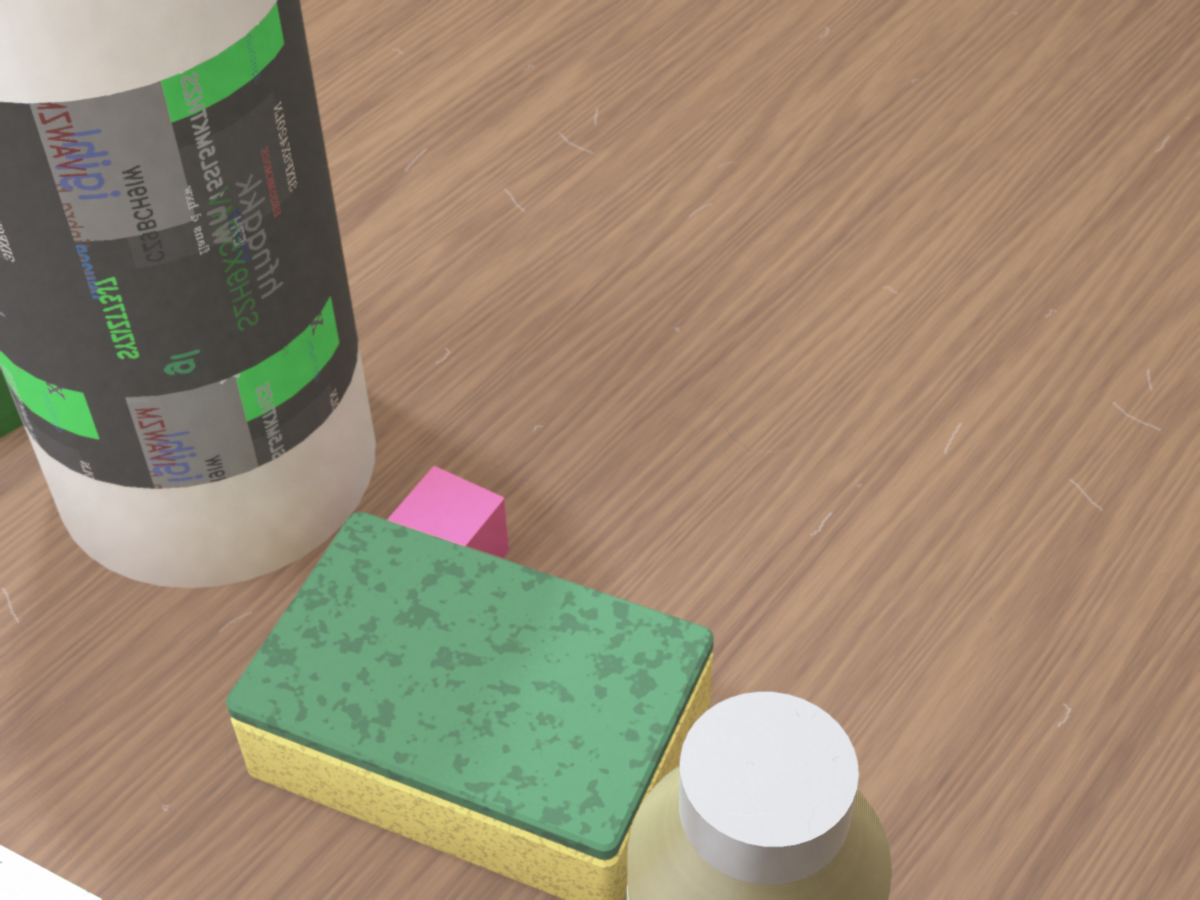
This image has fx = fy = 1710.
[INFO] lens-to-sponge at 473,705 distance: 38.3 centimetres
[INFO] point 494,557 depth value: 41.1 centimetres
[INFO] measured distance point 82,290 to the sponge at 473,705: 12.4 centimetres
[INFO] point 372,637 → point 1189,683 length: 20.0 centimetres
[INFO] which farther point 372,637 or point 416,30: point 416,30
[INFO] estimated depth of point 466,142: 56.7 centimetres
